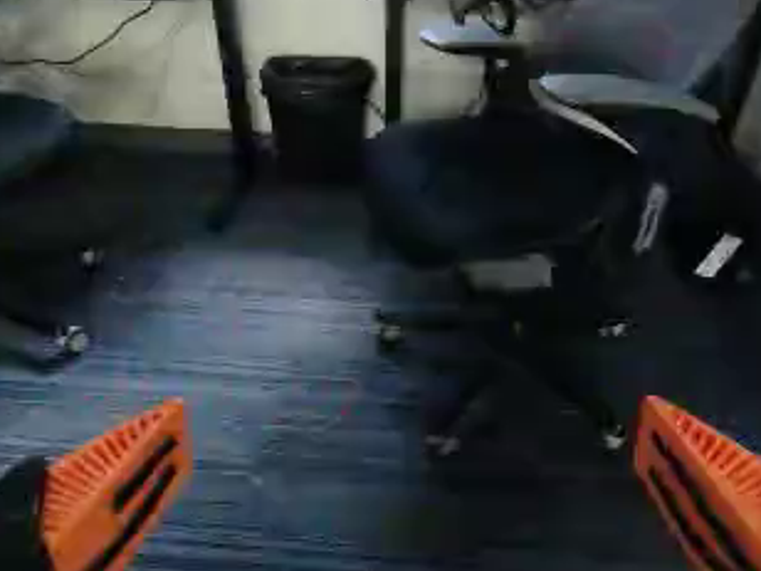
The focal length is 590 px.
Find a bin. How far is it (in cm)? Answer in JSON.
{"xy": [319, 114], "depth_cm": 197.7}
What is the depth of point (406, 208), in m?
1.019
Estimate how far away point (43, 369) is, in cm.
137.5
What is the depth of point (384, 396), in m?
1.341
